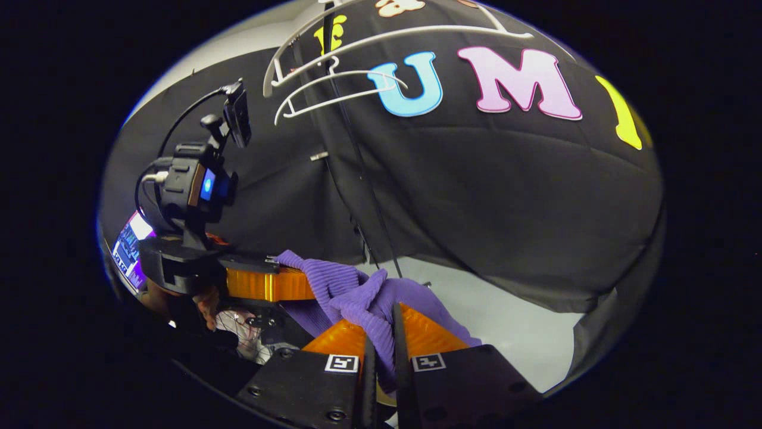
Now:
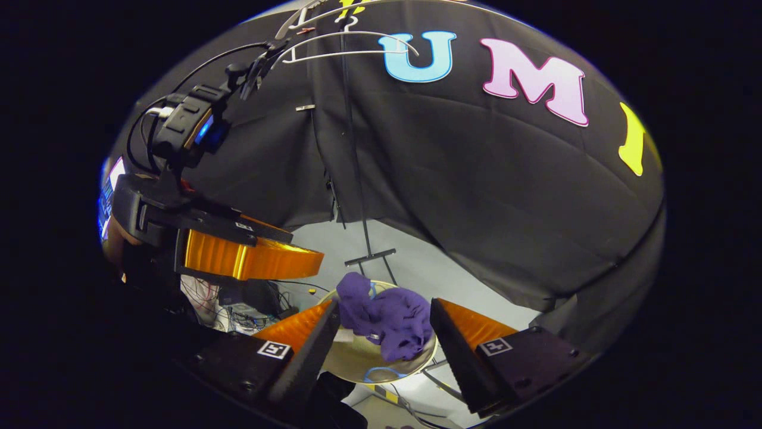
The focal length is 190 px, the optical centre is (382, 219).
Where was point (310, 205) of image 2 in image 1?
[341, 251]
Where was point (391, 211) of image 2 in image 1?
[420, 246]
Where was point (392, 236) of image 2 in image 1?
[425, 270]
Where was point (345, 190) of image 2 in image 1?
[373, 231]
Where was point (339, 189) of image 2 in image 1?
[367, 232]
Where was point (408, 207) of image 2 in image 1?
[437, 239]
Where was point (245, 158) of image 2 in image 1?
[271, 209]
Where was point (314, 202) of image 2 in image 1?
[344, 247]
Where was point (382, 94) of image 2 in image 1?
[387, 133]
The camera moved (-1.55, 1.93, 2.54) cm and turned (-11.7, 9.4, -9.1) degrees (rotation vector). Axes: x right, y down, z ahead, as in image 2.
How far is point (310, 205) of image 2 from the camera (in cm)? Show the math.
Match in image 1: (341, 251)
Lens distortion: small
Without the rotation = (341, 251) rotated by (11.7, -9.4, 9.1) degrees = (306, 203)
Disparity in x = 306 - 310 = -4 px, too small to triangulate
Depth ≈ 125.0 cm
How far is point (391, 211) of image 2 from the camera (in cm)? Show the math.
Match in image 1: (420, 246)
Lens distortion: small
Without the rotation = (420, 246) rotated by (11.7, -9.4, 9.1) degrees = (387, 210)
Disparity in x = 387 - 391 = -4 px, too small to triangulate
Depth ≈ 102.7 cm
